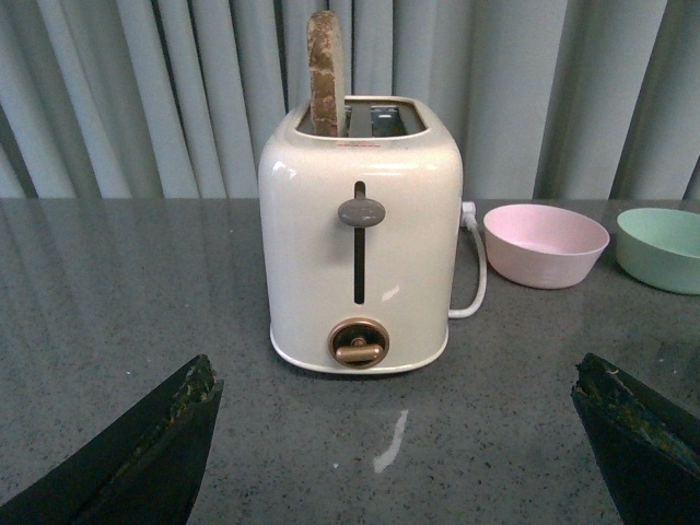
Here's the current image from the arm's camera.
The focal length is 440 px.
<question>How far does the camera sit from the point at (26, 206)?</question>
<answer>59.4 cm</answer>
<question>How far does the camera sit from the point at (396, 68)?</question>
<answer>54.1 cm</answer>
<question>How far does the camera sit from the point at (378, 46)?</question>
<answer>51.5 cm</answer>
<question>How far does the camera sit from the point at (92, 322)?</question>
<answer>36.7 cm</answer>
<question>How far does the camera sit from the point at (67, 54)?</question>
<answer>52.1 cm</answer>
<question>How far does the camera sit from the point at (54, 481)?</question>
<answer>6.3 cm</answer>
